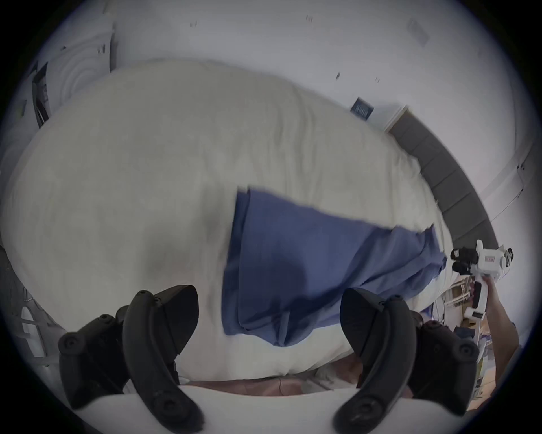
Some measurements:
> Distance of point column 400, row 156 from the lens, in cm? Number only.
66.5
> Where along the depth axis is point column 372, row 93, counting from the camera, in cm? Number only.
77.2
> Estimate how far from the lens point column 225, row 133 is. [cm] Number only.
25.2
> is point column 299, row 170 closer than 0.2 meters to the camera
No
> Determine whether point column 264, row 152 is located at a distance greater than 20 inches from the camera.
No
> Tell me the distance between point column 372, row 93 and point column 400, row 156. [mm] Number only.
575
